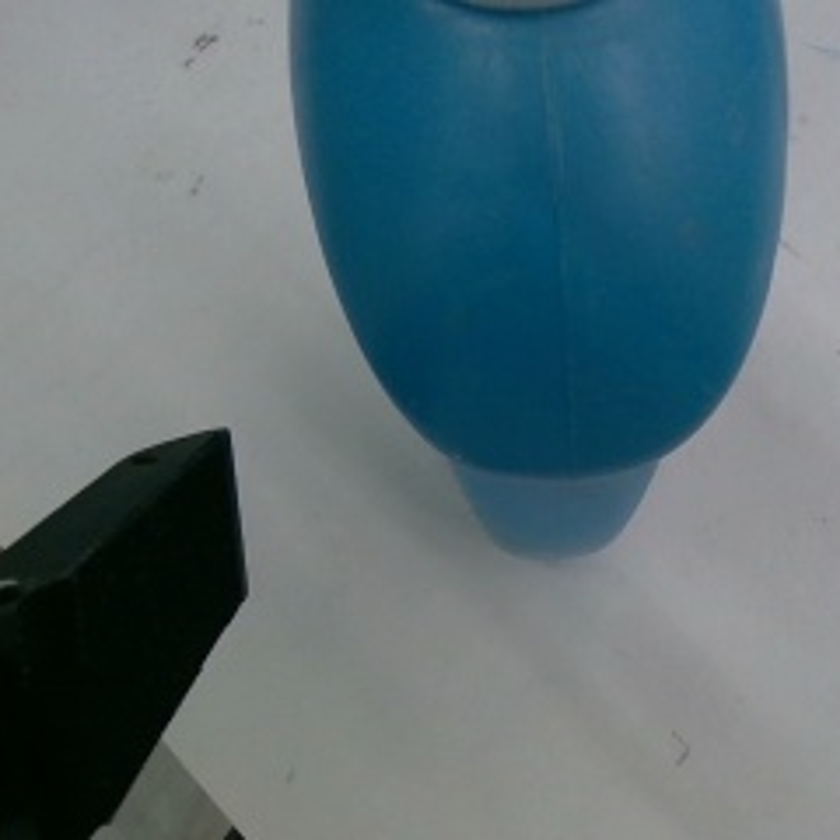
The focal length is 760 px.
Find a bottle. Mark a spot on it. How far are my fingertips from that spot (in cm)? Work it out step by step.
Where the fingertips would meet: pixel (566, 463), depth ≈ 11.2 cm
Bottle: pixel (547, 264), depth ≈ 7.1 cm
Ahead = object depth - fingertip depth = 7.1 - 11.2 = -4.1 cm
Right of the fingertips ≈ -0.5 cm
Down from the fingertips ≈ -2.1 cm
Distance = sqrt(ahead^2 + right^2 + down^2) = sqrt((-4.1)^2 + (-0.5)^2 + (-2.1)^2) = 4.6 cm
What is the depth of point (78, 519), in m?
0.073
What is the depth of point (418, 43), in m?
0.067
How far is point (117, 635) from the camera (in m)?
0.070
